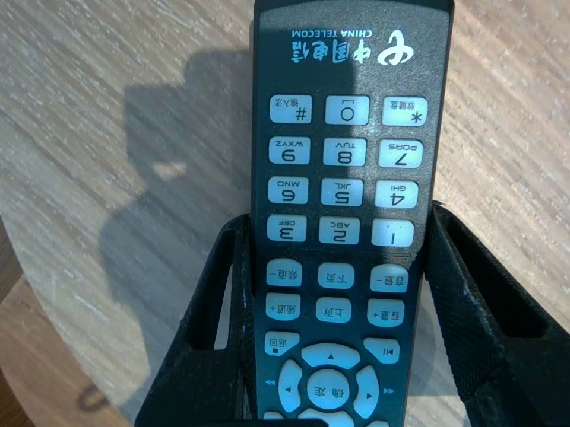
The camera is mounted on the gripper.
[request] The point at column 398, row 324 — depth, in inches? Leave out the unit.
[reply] 4.1
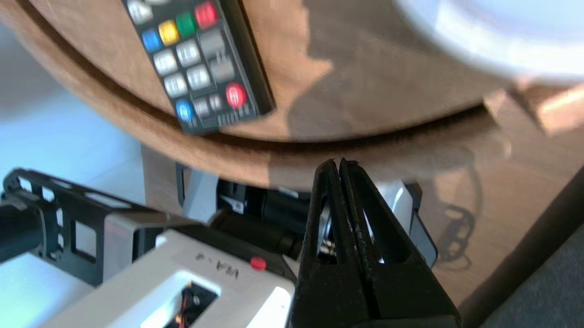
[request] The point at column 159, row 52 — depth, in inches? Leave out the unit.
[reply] 6.0
